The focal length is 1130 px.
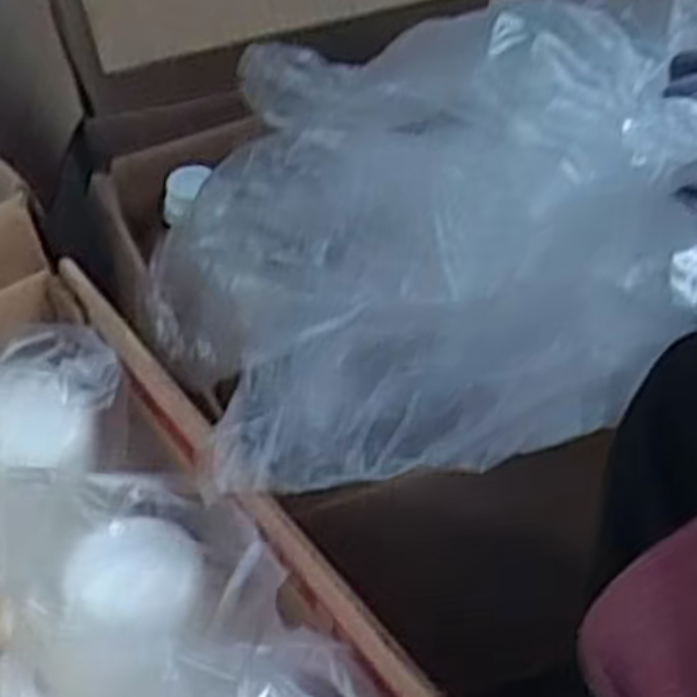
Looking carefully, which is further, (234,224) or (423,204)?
(234,224)

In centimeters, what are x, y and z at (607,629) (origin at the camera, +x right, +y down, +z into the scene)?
(11.3, 12.3, 49.0)

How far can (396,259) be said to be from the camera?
0.610 metres

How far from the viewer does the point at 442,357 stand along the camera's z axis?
1.945 ft

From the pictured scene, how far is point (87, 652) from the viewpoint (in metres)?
0.604

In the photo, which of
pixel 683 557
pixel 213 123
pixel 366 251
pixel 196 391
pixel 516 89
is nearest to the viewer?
pixel 683 557

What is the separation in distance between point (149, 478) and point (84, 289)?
0.468ft

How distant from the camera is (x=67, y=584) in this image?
0.614 m

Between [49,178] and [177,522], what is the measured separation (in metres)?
0.527

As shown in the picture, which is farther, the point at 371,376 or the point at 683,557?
the point at 371,376

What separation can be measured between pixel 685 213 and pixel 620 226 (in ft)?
0.099

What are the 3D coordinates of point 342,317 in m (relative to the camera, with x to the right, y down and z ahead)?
(-0.003, -0.017, 0.620)

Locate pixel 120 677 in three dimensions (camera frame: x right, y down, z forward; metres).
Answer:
(-0.119, 0.173, 0.602)

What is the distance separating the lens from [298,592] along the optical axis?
24.65 inches

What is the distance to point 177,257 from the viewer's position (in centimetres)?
71.1

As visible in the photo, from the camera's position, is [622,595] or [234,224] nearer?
[622,595]

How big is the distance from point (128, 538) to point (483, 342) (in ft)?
0.734

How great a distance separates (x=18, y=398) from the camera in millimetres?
675

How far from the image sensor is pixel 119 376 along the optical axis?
697 millimetres

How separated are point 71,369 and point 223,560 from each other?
0.516 feet

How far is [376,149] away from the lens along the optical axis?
2.144 ft

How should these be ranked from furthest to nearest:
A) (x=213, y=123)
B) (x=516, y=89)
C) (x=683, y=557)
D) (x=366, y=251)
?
(x=213, y=123) > (x=366, y=251) > (x=516, y=89) > (x=683, y=557)

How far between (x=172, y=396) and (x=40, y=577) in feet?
0.404
